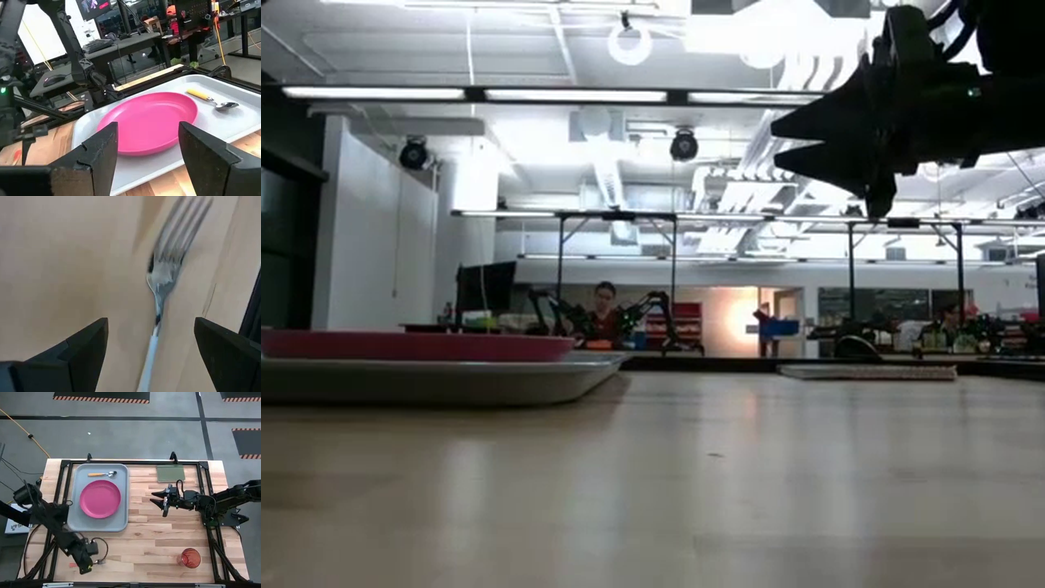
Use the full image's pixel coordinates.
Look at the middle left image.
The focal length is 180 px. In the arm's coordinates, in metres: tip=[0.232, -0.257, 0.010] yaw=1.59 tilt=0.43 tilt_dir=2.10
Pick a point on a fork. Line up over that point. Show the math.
Fork: at (161, 282)
Going straight down, the gripper lands at: (142, 318)
Error right in the picture ≈ 0.014 m
Error up in the picture ≈ 0.026 m
Picture right, in the arm's axes = (cos(yaw), sin(yaw)) = (cos(1.59), sin(1.59)) = (-0.019, 1.000)
Picture up, in the arm's axes = (-sin(yaw), cos(yaw)) = (-1.000, -0.019)
Move = error right · picture right + error up · picture up = 0.014 · (-0.019, 1.000) + 0.026 · (-1.000, -0.019) = (-0.026, 0.014) m
Goal = tip + move = (0.232, -0.257) + (-0.026, 0.014) = (0.206, -0.243) m
Length of the move = √((-0.026)² + 0.014²) = 0.030 m
Lined up before the move (within 0.02 m)? 0.030 ≥ 0.02, so no
